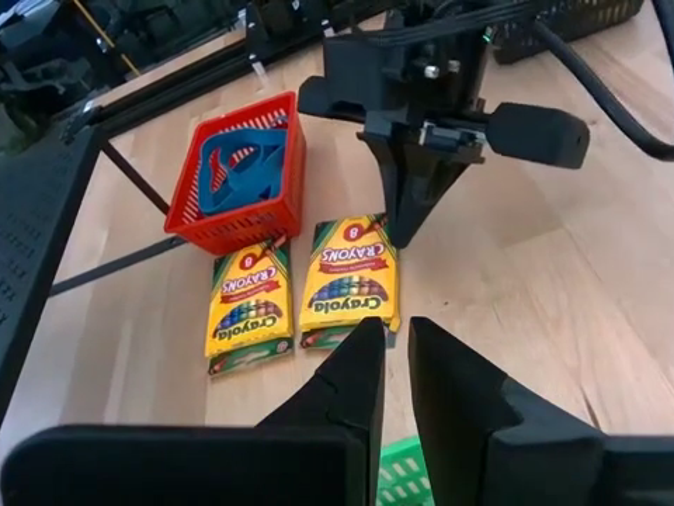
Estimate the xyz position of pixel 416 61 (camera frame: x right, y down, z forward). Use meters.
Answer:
(0.043, -0.103, 0.243)

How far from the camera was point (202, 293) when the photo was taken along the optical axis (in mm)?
378

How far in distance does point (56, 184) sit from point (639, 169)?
15.03 inches

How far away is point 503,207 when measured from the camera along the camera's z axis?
0.32m

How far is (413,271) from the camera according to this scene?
1.043 ft

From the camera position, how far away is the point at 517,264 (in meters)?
0.29

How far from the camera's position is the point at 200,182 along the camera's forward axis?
0.41 metres

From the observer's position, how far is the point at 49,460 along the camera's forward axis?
3.6cm

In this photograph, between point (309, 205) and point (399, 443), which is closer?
point (399, 443)

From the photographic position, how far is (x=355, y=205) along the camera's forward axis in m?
0.38

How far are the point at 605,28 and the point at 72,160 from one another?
443mm

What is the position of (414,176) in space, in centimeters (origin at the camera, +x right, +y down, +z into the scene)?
(4.7, -4.6, 27.2)

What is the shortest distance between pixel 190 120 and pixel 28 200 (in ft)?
0.97

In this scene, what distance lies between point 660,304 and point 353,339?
0.778ft

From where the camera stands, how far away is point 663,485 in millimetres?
35

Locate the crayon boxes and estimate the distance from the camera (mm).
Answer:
[316, 290], 320 mm

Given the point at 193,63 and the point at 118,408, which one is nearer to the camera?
the point at 118,408

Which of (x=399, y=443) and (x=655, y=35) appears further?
(x=655, y=35)
